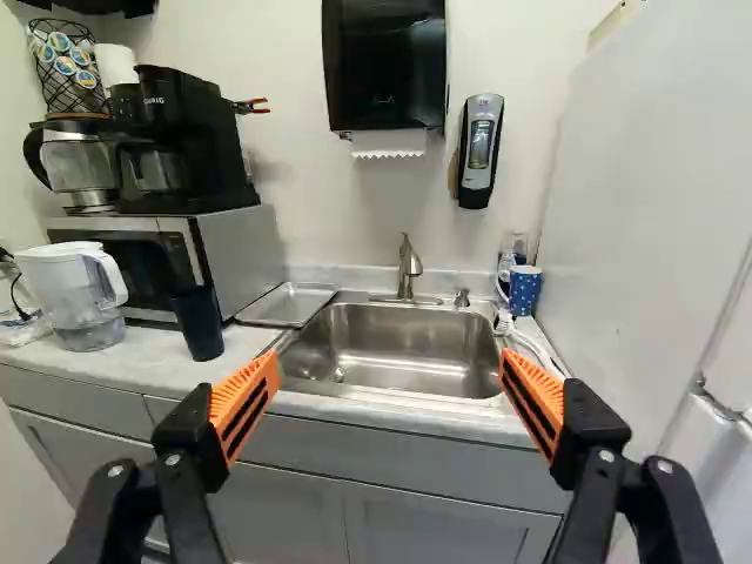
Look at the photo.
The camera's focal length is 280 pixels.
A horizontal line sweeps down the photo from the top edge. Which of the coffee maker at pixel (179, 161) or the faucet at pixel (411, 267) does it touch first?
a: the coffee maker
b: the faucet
a
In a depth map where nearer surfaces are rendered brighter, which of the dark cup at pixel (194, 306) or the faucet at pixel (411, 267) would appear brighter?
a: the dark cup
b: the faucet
a
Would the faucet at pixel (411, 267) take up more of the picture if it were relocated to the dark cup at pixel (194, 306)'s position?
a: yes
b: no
a
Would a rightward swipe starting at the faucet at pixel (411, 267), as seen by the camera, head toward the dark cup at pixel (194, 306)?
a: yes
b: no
b
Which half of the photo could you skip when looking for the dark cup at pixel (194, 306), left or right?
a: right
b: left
a
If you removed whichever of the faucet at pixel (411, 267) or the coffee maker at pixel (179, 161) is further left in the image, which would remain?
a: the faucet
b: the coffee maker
a
